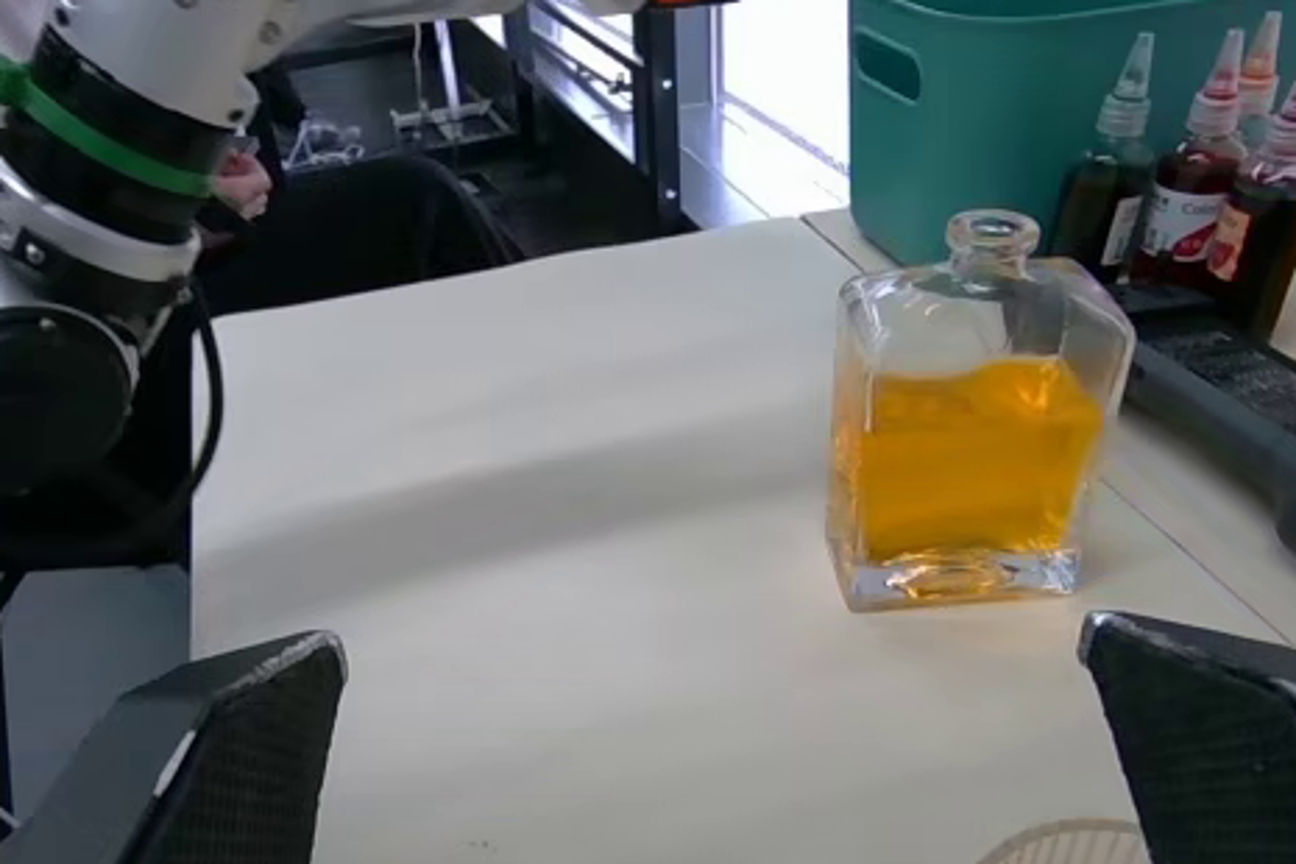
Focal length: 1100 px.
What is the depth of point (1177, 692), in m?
0.087
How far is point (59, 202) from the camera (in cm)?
32.0
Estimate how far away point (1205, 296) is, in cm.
53.5
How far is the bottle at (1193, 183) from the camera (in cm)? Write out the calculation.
Physical size ≈ 12.1 cm
Endpoints: (1162, 282), (1242, 33)
Size in pixels = √((1242 − 1162)² + (282 − 33)²) = 262 px
Depth = focal length × physical size / size in pixels = 1100 × 12.1 / 262 = 50.8 cm
